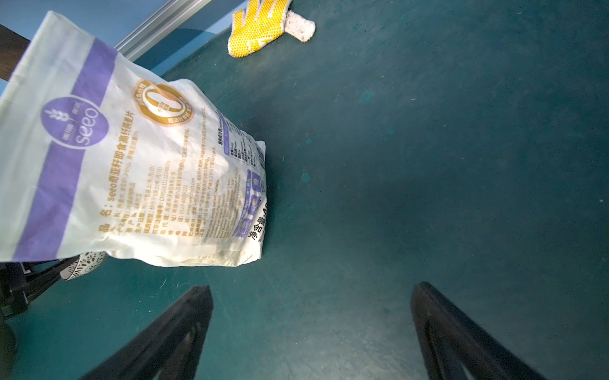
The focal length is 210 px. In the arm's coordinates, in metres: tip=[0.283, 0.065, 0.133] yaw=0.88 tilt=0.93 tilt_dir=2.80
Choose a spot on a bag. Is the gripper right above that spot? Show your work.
Bag: at (132, 174)
Where the gripper would land: (361, 289)
Error right in the image: about -0.118 m
Error up in the image: about 0.070 m
Image right, in the arm's axes = (cos(yaw), sin(yaw)) = (cos(0.88), sin(0.88)) = (0.637, 0.771)
Image up, in the arm's axes = (-sin(yaw), cos(yaw)) = (-0.771, 0.637)
Move = error right * image right + error up * image up = -0.118 * (0.637, 0.771) + 0.070 * (-0.771, 0.637) = (-0.129, -0.046) m
Target = tip + move = (0.283, 0.065) + (-0.129, -0.046) = (0.154, 0.019) m
Length of the move = sqrt((-0.129)^2 + (-0.046)^2) = 0.137 m
Lined up (within 0.02 m)? 0.137 >= 0.02, so no
